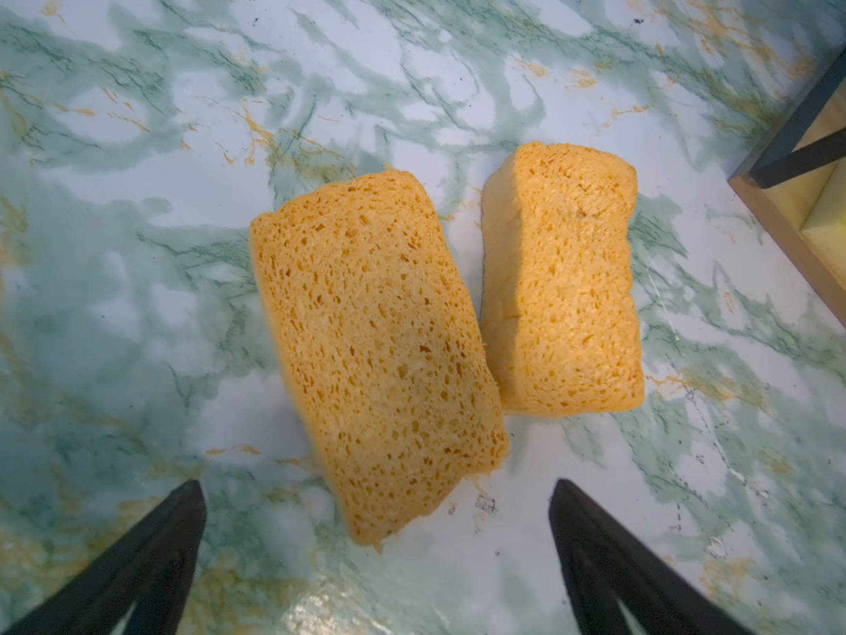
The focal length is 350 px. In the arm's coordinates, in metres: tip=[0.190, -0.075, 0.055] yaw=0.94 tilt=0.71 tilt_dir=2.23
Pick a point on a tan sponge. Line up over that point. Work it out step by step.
Tan sponge: pixel (365, 298)
Where the gripper would land: (358, 480)
Offset right in the image ≈ 0.002 m
Offset up in the image ≈ 0.055 m
Image right, in the arm's axes = (cos(yaw), sin(yaw)) = (cos(0.94), sin(0.94)) = (0.590, 0.808)
Image up, in the arm's axes = (-sin(yaw), cos(yaw)) = (-0.808, 0.590)
Move = offset right × image right + offset up × image up = 0.002 × (0.590, 0.808) + 0.055 × (-0.808, 0.590) = (-0.043, 0.034) m
New position = tip + move = (0.190, -0.075) + (-0.043, 0.034) = (0.147, -0.041) m
Length of the move = √((-0.043)² + 0.034²) = 0.055 m
Lined up already (within 0.02 m)? 0.055 ≥ 0.02, so no
